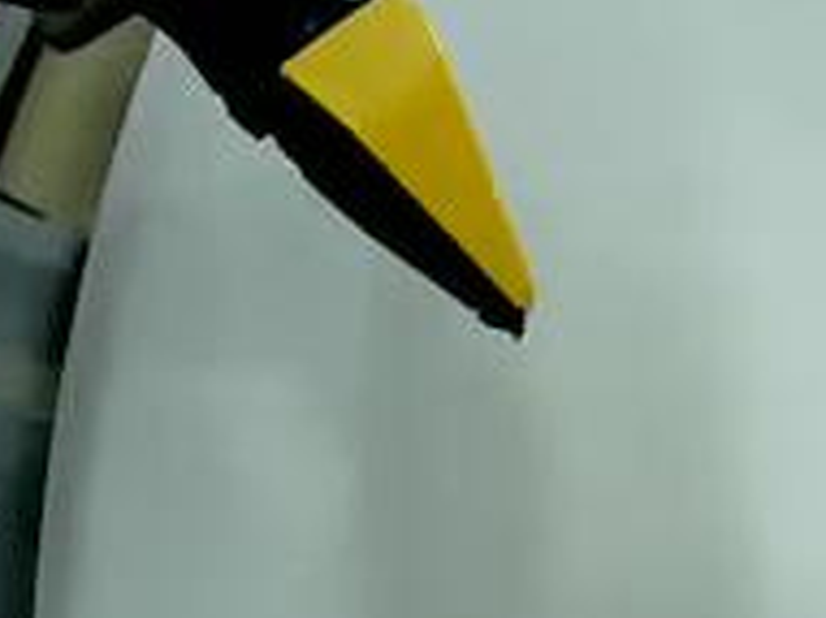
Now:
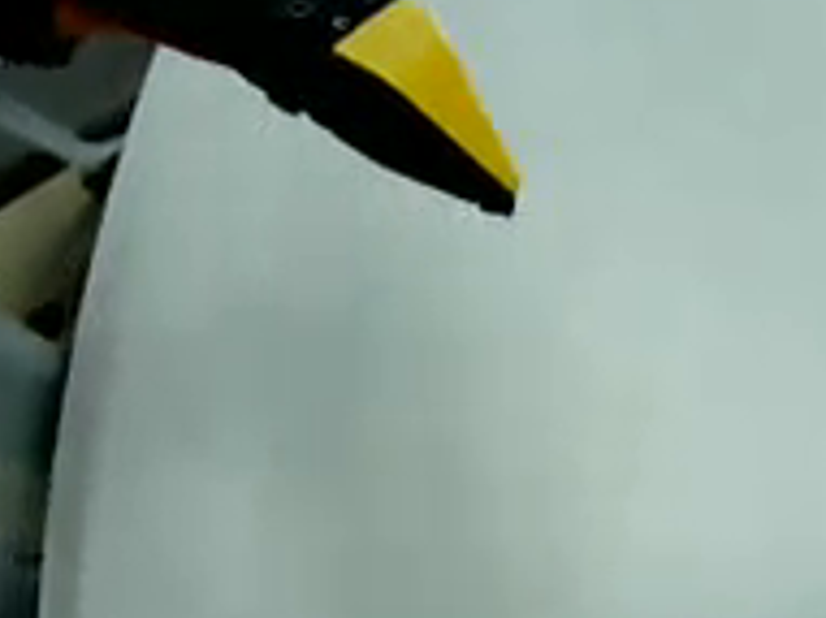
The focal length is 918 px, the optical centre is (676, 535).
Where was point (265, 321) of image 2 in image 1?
[306, 228]
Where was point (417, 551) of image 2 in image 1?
[460, 534]
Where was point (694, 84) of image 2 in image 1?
out of view
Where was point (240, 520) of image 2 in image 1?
[261, 476]
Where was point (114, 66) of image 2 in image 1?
out of view
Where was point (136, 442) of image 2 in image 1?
[154, 370]
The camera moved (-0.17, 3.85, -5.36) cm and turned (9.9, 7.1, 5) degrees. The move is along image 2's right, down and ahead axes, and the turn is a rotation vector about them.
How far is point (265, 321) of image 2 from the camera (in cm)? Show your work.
Match in image 1: (306, 228)
Lens distortion: too large to triangulate
Depth by eye ≈ 30.4 cm
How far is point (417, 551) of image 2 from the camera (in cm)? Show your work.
Match in image 1: (460, 534)
Lens distortion: small
Corrected for the turn = (460, 534) rotated by (-9.9, -7.1, -5) degrees = (339, 723)
Disparity in y = 723 - 551 = 172 px
Pixels from centre = 723 - 535 = 188 px
Depth = (focal length * move down - pixels from centre * move ahead) / disparity = (918 * 3.85 - 188 * (-5.36)) / 172 = (3534.3 - (-1007.68)) / 172 = 4541.98 / 172 = 26.4 cm
